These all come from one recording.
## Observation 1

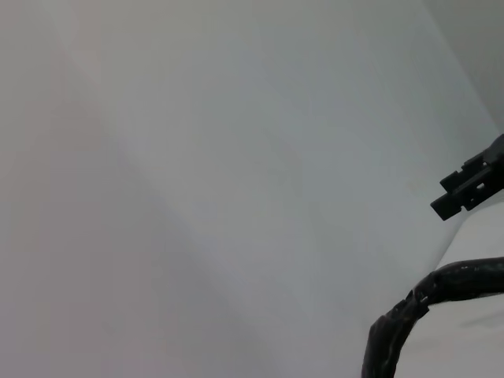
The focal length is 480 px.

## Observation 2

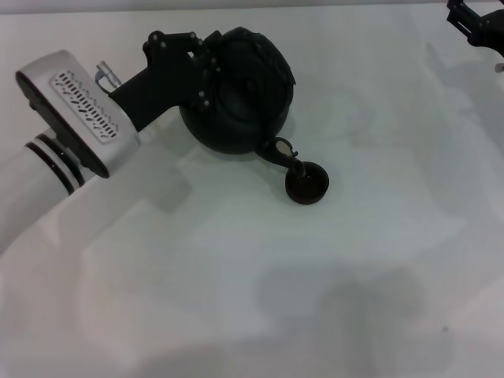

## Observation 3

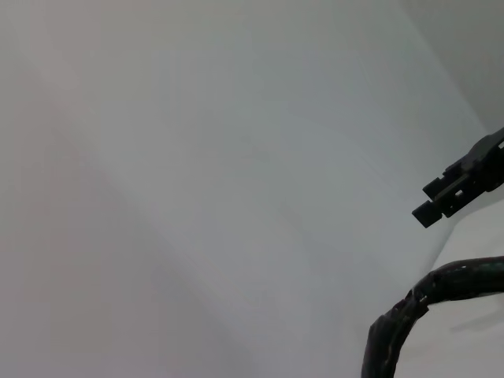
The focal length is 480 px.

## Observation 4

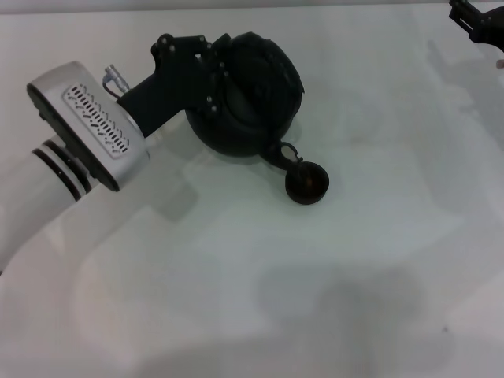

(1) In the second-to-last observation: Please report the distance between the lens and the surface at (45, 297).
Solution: 33.3 centimetres
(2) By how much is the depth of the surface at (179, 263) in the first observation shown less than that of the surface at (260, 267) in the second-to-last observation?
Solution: 6.7 centimetres
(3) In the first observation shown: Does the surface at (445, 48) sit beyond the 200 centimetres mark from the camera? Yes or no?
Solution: no
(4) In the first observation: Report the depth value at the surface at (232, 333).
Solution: 39.9 centimetres
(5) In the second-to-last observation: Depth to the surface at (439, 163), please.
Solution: 73.8 centimetres
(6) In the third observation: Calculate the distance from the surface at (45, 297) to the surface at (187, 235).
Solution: 12.9 centimetres
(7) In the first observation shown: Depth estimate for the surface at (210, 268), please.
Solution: 40.8 centimetres
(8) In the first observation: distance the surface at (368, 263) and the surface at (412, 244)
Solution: 9.4 centimetres
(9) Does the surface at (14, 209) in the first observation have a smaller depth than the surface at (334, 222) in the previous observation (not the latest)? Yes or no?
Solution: yes
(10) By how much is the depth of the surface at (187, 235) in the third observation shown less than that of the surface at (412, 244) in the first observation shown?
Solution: 17.6 centimetres
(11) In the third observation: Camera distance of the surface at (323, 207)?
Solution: 54.4 centimetres
